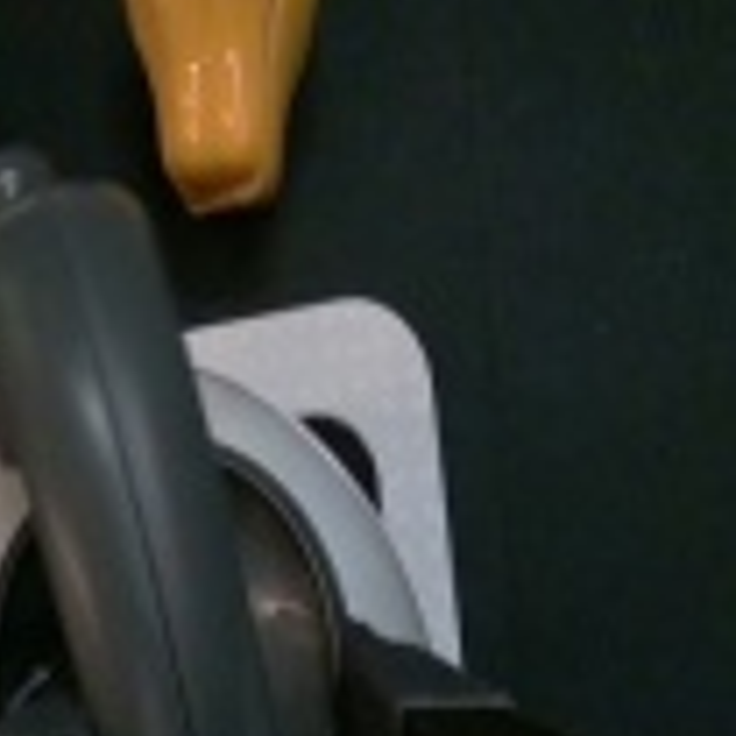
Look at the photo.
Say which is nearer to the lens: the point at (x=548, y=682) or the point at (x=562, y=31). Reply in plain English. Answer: The point at (x=548, y=682) sits closer.
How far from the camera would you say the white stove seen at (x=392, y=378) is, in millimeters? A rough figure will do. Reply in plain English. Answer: The camera is 273 millimetres from the white stove seen at (x=392, y=378).
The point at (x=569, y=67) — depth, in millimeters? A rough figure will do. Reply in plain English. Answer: Estimated at 303 millimetres.
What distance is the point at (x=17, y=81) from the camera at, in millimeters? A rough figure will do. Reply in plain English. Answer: About 307 millimetres.
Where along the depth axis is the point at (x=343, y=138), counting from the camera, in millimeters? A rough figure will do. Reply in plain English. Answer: Looks like 299 millimetres.
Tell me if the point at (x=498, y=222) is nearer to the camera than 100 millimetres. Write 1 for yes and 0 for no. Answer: 0
